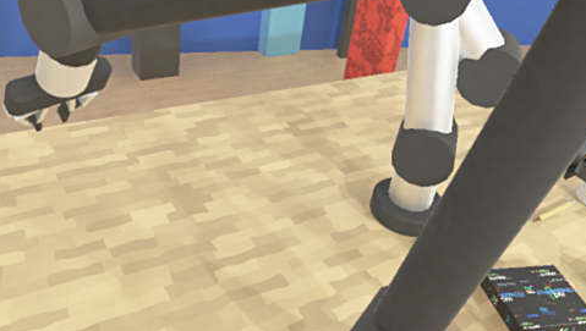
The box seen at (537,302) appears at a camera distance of 29.4 in.
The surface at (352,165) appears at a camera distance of 39.3 in.
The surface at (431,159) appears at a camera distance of 30.7 in.
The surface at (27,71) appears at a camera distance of 96.5 in.
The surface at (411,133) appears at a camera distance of 30.4 in.
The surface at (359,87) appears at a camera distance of 50.1 in.
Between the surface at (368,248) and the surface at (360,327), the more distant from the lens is the surface at (368,248).
